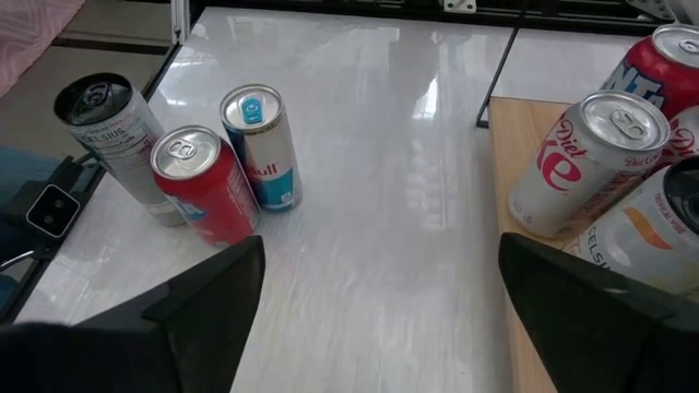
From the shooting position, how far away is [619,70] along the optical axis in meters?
0.304

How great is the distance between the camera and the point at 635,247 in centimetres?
17.8

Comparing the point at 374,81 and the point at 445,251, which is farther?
the point at 374,81

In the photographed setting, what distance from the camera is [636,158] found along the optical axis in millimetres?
219

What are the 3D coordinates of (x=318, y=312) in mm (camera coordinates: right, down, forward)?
(-28, 108, 328)

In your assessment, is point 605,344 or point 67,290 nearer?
point 605,344

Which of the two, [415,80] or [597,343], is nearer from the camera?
[597,343]

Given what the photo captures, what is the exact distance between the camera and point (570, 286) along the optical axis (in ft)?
0.253

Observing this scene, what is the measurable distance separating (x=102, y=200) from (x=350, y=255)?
0.933ft

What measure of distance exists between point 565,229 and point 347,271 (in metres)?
0.196

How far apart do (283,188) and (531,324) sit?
27.9 cm

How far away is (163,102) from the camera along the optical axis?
0.476 m

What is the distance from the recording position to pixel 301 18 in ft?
1.906

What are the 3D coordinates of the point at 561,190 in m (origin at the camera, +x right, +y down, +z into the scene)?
(0.157, -0.005, 0.260)

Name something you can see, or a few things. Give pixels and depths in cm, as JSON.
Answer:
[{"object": "red can", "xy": [203, 187], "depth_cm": 26.6}, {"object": "blue can", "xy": [262, 146], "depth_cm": 28.9}, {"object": "dark-topped silver can", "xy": [113, 139], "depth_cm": 25.7}]

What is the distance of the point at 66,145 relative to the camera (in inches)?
54.29

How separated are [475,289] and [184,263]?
0.945 feet

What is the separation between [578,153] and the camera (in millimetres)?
235
